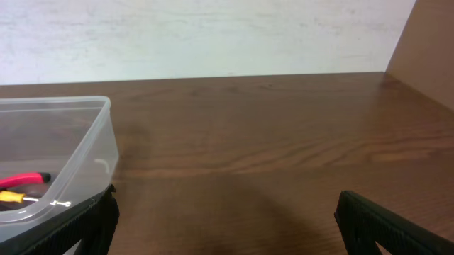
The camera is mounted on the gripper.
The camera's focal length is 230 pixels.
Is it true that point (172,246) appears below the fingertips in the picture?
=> yes
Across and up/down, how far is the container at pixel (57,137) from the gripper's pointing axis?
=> 24.5 centimeters to the left and 8.1 centimeters down
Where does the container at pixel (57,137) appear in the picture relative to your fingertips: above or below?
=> above
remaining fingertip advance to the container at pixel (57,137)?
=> about 22.3 centimeters
